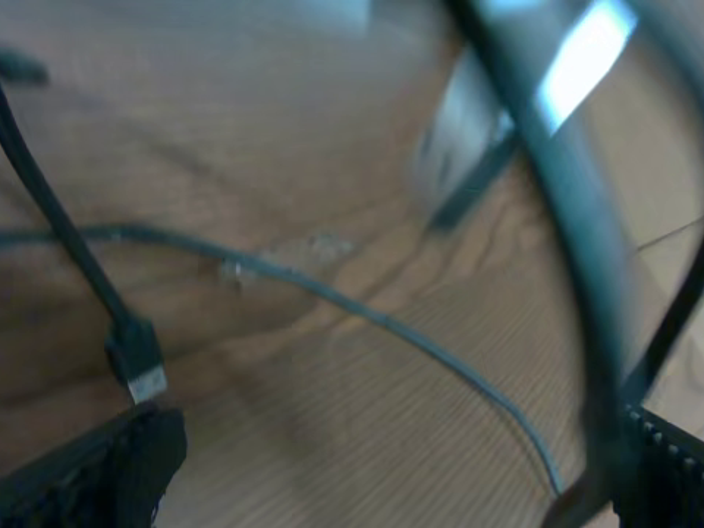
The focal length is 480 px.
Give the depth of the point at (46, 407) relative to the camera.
It's about 6.3in away.
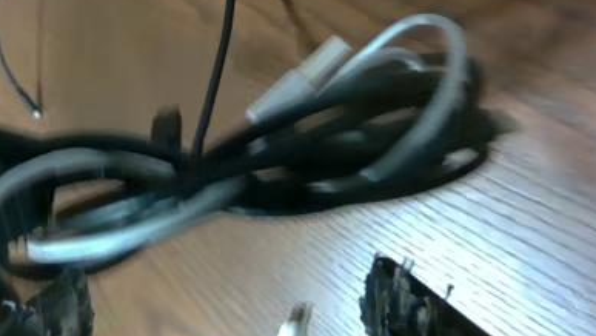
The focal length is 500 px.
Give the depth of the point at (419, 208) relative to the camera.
It's about 8.9in away.
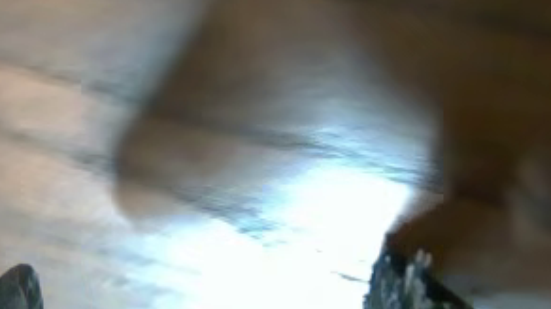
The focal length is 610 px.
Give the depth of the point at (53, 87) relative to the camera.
It's about 3.9in away.
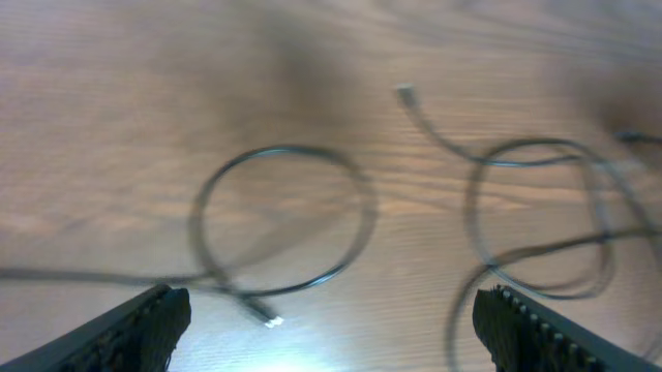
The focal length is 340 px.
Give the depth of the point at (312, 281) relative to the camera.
It's about 12.1in away.
